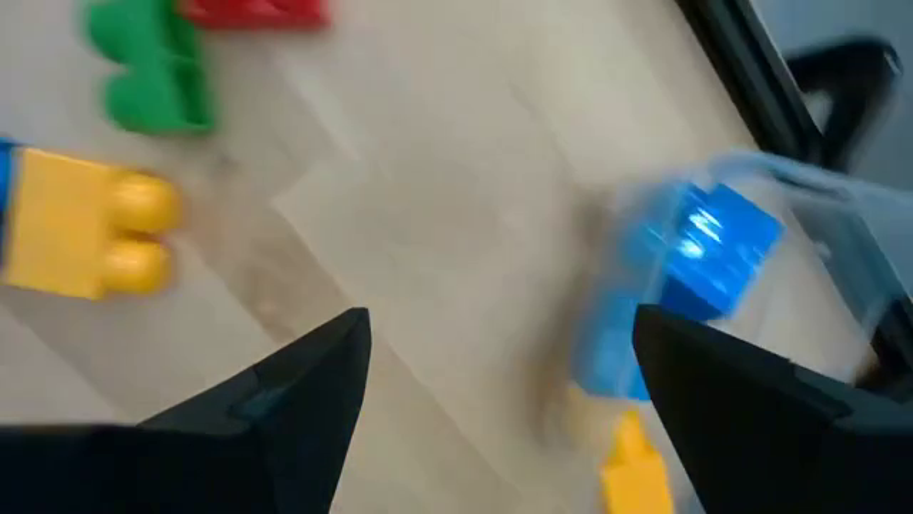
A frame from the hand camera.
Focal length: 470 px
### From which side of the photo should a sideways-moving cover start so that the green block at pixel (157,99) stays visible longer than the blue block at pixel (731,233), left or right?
right

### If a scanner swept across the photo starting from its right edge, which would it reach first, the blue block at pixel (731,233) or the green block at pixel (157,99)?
the blue block

